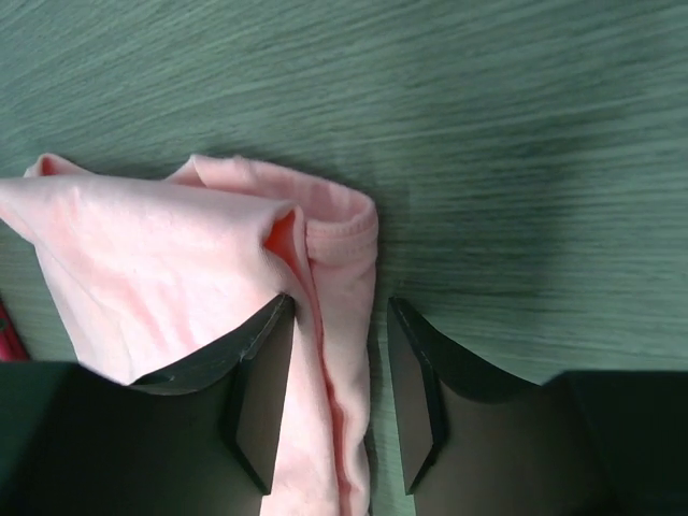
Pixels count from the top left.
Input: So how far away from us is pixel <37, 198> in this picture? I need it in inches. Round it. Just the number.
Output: 8
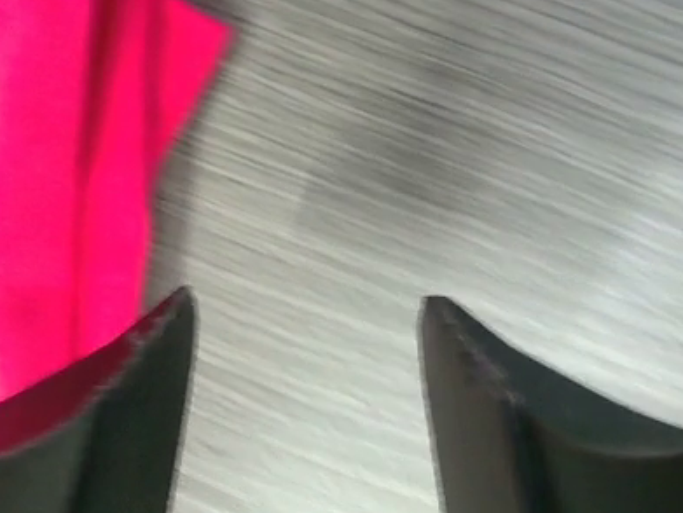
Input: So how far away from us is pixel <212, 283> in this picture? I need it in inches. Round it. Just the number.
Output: 8
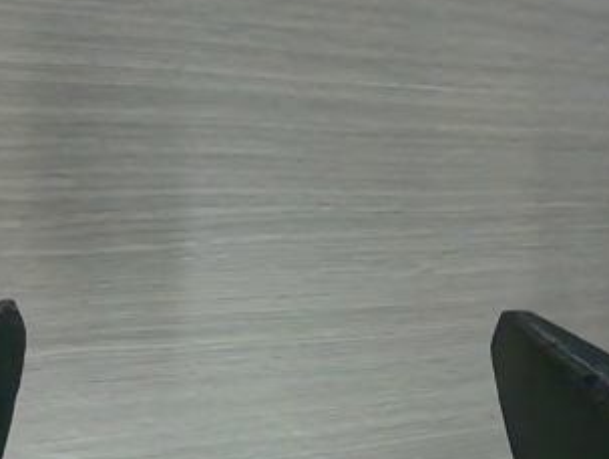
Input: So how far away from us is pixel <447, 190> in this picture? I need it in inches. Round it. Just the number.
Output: 14
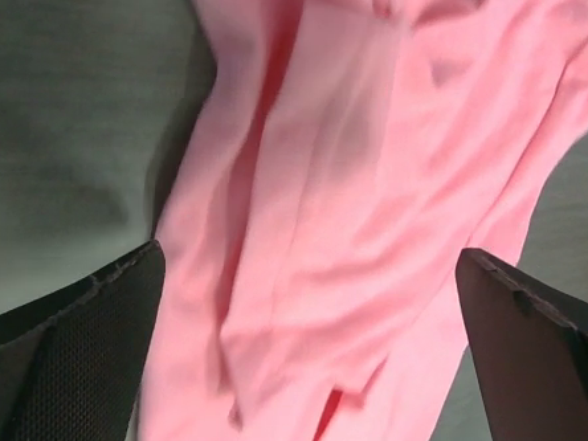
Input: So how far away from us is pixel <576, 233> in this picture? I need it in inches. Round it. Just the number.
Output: 14
